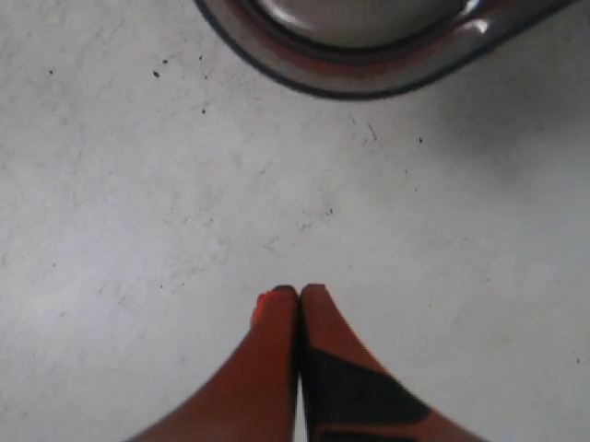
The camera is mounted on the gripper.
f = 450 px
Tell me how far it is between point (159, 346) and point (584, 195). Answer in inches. I get 7.6in.
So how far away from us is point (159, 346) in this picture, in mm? Point (159, 346) sits about 209mm away.
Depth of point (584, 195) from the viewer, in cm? That's 18.3cm.
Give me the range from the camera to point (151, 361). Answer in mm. 211mm.
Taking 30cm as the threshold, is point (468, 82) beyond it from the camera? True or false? False
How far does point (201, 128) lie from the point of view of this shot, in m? Estimated at 0.183m.
